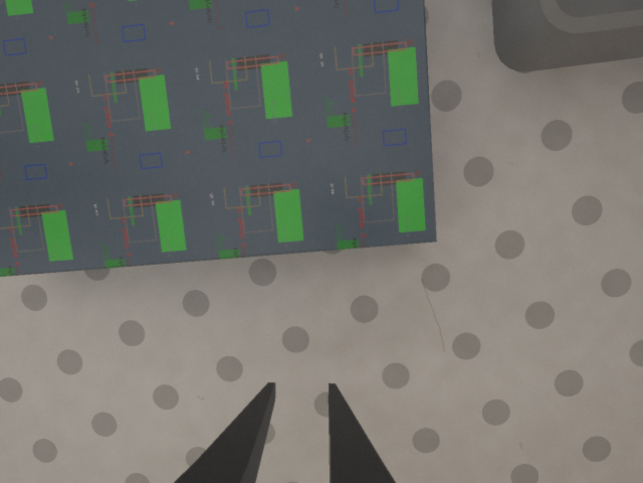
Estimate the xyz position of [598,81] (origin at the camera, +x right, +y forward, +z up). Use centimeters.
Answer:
(12.9, 15.2, 7.5)

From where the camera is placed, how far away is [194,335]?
173 millimetres

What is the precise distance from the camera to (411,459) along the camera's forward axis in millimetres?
175

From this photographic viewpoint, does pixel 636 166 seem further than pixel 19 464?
No

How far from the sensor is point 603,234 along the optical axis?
15.9 cm

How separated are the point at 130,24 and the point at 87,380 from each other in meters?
0.177

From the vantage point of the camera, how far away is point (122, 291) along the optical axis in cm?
17.2

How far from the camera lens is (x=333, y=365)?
0.562 feet

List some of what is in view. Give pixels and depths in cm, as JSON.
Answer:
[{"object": "box", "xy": [210, 130], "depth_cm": 13.3}]

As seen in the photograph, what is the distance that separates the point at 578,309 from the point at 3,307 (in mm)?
301

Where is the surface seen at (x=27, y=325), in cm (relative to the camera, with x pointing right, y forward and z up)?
(-15.9, 17.6, -4.5)

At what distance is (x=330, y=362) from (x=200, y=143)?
0.404 ft

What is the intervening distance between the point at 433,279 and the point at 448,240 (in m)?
0.021

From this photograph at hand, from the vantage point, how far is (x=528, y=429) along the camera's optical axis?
0.170 m

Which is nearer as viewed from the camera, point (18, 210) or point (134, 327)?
point (18, 210)

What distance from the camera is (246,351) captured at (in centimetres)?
17.3

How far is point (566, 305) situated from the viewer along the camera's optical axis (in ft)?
0.535
